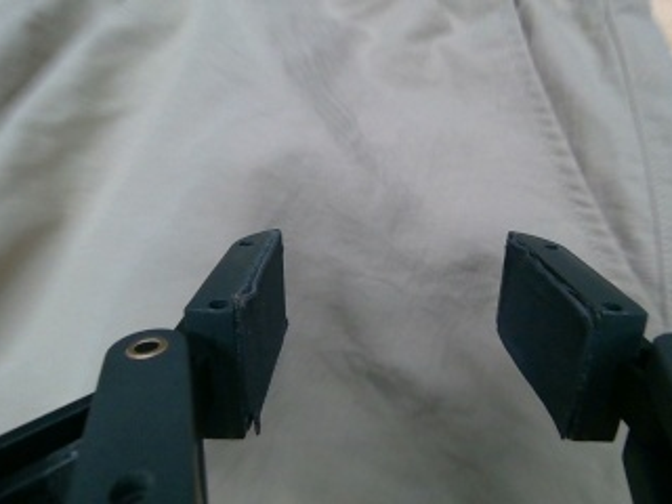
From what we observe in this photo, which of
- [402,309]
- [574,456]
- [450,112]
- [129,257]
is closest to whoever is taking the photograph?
[574,456]

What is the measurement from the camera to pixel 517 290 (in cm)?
9.4

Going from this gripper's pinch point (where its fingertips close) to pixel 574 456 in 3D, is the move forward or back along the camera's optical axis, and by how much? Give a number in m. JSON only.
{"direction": "back", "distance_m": 0.022}

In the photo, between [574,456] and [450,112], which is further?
[450,112]

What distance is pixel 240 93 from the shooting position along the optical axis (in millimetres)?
182

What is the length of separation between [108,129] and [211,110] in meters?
0.040

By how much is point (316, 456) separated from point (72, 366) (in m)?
0.065

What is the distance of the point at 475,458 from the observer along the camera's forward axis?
92 mm

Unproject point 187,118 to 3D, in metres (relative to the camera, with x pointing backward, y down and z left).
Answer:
(-0.177, -0.051, 0.057)

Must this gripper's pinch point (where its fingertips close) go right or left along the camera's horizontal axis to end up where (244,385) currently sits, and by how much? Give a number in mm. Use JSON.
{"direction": "left", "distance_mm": 29}

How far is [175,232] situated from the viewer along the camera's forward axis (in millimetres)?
146

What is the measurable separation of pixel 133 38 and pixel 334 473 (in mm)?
195

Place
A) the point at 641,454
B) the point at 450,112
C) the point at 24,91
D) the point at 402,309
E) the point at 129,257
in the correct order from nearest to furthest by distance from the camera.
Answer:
1. the point at 641,454
2. the point at 402,309
3. the point at 129,257
4. the point at 450,112
5. the point at 24,91

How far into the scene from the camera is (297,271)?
0.129 m

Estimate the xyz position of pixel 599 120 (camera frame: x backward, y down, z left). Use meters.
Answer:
(-0.156, -0.046, -0.093)

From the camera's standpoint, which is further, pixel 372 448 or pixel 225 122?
pixel 225 122

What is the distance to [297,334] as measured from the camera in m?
0.115

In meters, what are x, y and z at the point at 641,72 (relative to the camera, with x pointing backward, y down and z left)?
(-0.168, -0.069, -0.117)

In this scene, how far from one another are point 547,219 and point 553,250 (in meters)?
0.048

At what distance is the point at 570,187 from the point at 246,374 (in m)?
0.121

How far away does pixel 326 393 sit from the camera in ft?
0.339

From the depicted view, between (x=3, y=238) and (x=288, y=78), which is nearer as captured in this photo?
(x=3, y=238)

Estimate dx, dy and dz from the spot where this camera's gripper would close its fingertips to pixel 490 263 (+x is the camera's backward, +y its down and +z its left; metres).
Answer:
(-0.010, -0.003, -0.028)

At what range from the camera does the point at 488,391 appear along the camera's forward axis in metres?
0.097

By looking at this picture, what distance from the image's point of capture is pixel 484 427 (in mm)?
94

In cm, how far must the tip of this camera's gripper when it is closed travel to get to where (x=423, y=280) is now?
1.3
